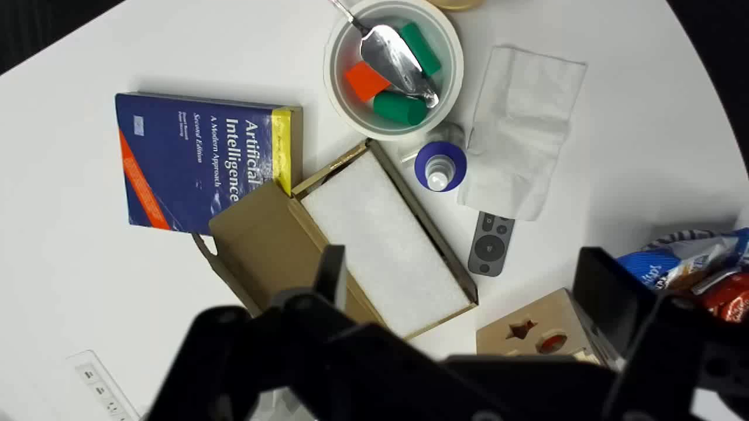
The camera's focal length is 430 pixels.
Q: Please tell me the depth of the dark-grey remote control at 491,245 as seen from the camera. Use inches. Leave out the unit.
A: 22.5
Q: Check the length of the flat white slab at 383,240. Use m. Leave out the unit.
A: 0.236
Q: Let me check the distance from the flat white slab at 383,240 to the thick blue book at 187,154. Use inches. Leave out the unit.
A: 11.1
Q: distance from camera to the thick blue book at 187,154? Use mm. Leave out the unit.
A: 567
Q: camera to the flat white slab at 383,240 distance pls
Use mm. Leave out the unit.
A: 555
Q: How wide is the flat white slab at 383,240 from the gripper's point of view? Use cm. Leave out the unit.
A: 11.5
